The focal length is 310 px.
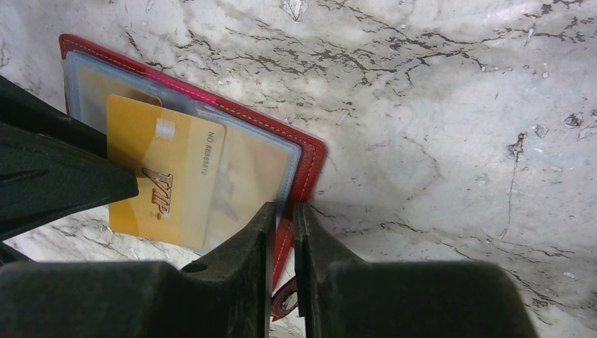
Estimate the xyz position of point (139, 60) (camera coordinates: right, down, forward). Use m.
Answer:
(-0.084, -0.058, 0.158)

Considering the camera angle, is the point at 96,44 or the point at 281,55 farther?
the point at 96,44

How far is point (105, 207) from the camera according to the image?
221mm

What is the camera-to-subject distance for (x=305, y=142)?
0.139m

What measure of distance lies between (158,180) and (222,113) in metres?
0.053

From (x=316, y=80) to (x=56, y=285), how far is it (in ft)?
0.368

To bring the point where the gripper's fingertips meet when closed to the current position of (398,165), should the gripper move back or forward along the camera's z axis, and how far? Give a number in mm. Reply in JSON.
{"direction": "back", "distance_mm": 21}

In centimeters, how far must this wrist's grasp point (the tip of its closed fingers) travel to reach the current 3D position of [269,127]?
4.0

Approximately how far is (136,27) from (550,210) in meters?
0.199

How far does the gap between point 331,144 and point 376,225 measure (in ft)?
0.144

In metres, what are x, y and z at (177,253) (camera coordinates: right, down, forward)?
(-0.084, 0.056, 0.209)

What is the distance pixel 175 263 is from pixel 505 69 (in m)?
0.218

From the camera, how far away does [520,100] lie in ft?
0.340

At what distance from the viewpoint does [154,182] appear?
0.164 meters

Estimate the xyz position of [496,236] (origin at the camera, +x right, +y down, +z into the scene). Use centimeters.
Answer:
(8.0, 2.7, 12.4)

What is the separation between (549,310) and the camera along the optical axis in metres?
0.128

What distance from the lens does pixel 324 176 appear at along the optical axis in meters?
0.143

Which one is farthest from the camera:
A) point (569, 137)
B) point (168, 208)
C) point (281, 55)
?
point (168, 208)

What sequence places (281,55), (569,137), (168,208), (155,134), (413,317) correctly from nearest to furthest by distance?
(413,317), (569,137), (281,55), (155,134), (168,208)

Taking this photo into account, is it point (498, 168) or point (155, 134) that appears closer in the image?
point (498, 168)

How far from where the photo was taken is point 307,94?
0.430 ft

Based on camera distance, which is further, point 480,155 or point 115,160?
point 115,160

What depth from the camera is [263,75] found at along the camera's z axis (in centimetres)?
13.5

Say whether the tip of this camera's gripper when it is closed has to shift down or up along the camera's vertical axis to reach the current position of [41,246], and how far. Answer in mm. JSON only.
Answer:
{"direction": "down", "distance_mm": 54}

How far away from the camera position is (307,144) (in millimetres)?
139

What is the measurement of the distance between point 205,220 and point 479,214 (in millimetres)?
134

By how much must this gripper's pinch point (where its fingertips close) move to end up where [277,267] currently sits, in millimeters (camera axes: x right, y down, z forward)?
(-7, 36, 22)
